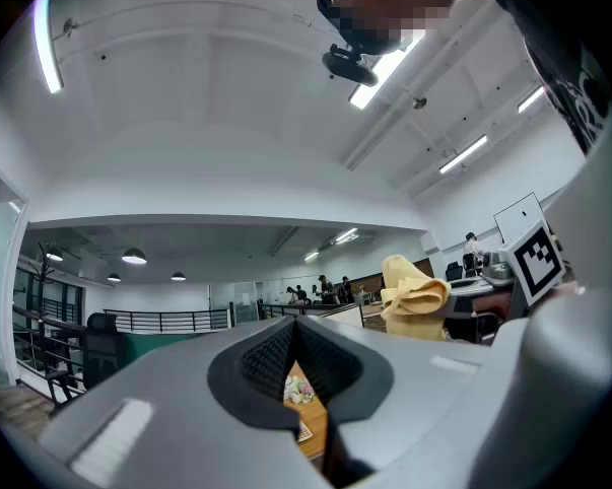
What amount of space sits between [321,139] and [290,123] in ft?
2.193

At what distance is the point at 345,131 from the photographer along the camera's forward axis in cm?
244.0

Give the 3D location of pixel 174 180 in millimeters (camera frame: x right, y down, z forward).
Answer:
(-1590, -786, 1412)

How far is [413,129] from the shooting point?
232.9 centimetres

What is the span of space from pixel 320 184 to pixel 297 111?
1.290 m

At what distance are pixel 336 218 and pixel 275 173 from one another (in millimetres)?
1259

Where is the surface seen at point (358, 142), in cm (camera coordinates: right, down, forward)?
(108.6, -206.9, 269.9)

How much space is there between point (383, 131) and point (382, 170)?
1223mm

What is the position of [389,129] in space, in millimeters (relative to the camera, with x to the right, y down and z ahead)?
(1524, -2080, 2205)

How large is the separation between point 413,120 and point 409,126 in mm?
151

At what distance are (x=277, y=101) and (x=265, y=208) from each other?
1.675 meters

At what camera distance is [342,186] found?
2909mm

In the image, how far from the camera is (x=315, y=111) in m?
2.014

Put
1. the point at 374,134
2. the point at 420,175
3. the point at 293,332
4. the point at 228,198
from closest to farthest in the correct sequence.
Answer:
1. the point at 293,332
2. the point at 228,198
3. the point at 374,134
4. the point at 420,175

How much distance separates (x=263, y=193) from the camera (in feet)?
6.749

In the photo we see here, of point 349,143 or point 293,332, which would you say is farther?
point 349,143

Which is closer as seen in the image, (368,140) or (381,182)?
(368,140)

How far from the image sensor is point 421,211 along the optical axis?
4.292 meters

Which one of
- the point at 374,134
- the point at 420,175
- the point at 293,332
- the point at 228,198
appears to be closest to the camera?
the point at 293,332

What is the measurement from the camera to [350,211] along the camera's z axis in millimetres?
2840

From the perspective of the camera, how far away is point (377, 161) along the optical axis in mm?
3146

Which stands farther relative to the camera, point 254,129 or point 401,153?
point 401,153

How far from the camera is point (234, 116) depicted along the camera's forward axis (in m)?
1.800
